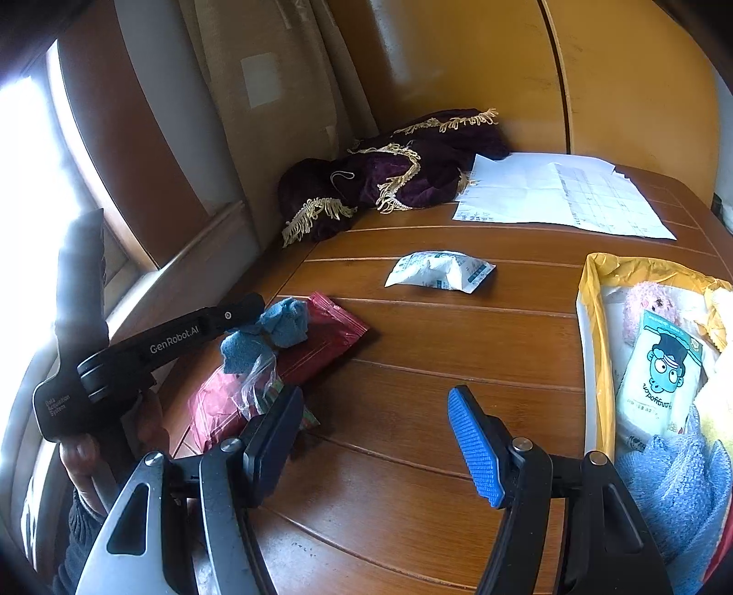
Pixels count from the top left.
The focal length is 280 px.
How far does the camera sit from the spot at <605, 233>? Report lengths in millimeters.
I'd estimate 223 millimeters.
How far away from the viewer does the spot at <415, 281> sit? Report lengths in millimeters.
Roughly 229 millimeters.
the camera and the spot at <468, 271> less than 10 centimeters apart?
no
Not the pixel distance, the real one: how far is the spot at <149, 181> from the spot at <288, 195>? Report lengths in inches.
7.9 inches or so.
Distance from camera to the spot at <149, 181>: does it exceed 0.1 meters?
yes
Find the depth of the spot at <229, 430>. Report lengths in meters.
Around 0.181 meters.
